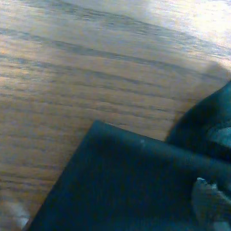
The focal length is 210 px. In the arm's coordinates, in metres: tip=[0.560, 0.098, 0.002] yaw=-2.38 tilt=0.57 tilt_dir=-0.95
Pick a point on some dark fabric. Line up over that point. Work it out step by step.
Dark fabric: at (144, 187)
Where the gripper would land: (90, 184)
Error right in the image ≈ 0.028 m
Error up in the image ≈ -0.001 m
Image right, in the arm's axes = (cos(yaw), sin(yaw)) = (cos(-2.38), sin(-2.38)) = (-0.724, -0.690)
Image up, in the arm's axes = (-sin(yaw), cos(yaw)) = (0.690, -0.724)
Move = error right · image right + error up · image up = 0.028 · (-0.724, -0.690) + (-0.001) · (0.690, -0.724) = (-0.021, -0.019) m
Target = tip + move = (0.560, 0.098) + (-0.021, -0.019) = (0.539, 0.079) m
Distance to move = √((-0.021)² + (-0.019)²) = 0.028 m
Lined up already (within 0.02 m)? 0.028 ≥ 0.02, so no
